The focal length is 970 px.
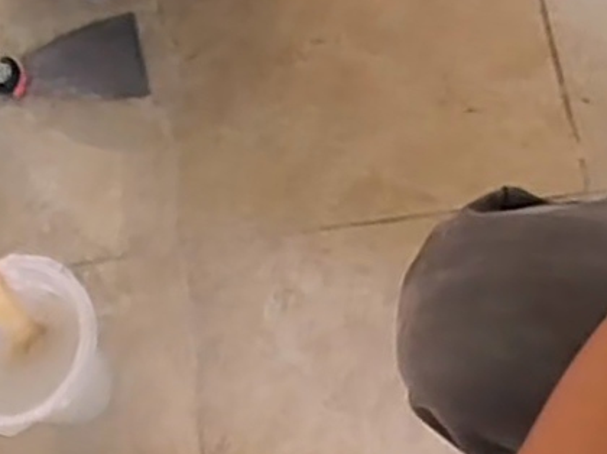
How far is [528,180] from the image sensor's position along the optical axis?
71.1 centimetres

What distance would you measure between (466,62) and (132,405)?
349 mm

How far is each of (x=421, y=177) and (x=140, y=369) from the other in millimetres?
241

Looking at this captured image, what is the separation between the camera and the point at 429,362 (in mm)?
406

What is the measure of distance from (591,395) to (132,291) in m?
0.41

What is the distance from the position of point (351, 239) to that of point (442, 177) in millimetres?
83

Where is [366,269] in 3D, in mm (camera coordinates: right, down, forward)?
(44, 30, 682)

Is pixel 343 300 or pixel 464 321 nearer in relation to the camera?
pixel 464 321

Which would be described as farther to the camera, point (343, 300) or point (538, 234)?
point (343, 300)

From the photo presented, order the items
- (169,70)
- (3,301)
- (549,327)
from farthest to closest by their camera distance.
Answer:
(169,70)
(3,301)
(549,327)

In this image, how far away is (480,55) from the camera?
2.408 feet

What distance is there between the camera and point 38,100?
28.66 inches

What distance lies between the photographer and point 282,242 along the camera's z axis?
69.4cm

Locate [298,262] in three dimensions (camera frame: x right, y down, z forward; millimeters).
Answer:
(-3, 25, 688)

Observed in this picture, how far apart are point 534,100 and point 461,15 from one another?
0.293 ft

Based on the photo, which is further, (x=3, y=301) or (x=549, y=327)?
(x=3, y=301)

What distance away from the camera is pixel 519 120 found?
28.30 inches

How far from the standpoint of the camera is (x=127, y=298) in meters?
0.68

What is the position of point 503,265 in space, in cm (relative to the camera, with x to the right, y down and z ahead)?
(8.3, 1.6, 40.1)

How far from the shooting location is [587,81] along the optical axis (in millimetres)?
727

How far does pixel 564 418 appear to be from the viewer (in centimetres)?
34.1

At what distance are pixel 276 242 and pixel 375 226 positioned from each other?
0.07 m

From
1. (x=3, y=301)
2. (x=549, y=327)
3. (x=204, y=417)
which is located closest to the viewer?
(x=549, y=327)
